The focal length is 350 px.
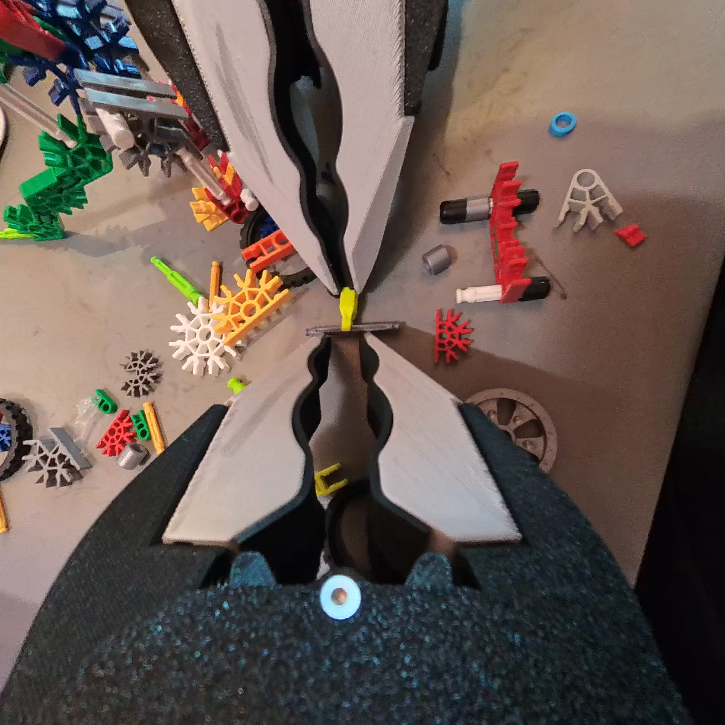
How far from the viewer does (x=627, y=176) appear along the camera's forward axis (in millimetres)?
151

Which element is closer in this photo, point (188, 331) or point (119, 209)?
point (188, 331)

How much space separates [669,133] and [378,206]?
12.8cm

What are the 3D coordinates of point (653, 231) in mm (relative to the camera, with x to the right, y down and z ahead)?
(114, -51, 145)

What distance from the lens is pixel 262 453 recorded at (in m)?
0.078

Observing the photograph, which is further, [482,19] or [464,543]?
[482,19]

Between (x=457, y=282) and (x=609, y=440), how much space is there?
0.085m

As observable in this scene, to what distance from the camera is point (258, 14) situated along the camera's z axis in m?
0.096

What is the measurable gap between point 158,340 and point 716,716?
0.248 meters

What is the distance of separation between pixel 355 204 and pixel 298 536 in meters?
0.103

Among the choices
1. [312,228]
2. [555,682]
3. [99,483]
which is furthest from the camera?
[99,483]

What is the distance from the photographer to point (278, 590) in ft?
0.165

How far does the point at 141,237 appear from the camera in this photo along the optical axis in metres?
0.182

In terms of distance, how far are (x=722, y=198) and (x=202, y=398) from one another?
0.755ft

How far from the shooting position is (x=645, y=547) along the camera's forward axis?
13.0 centimetres

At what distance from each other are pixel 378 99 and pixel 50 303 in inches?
7.78

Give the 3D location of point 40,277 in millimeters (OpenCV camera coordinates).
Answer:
(-180, -47, 188)

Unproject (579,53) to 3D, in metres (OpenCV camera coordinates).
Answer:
(0.094, -0.135, 0.163)

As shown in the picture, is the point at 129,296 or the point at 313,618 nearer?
the point at 313,618

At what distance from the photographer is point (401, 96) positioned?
10.2 cm

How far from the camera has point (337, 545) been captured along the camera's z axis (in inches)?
5.57

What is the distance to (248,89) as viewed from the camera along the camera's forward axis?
106mm

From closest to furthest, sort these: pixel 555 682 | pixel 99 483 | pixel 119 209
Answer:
1. pixel 555 682
2. pixel 99 483
3. pixel 119 209
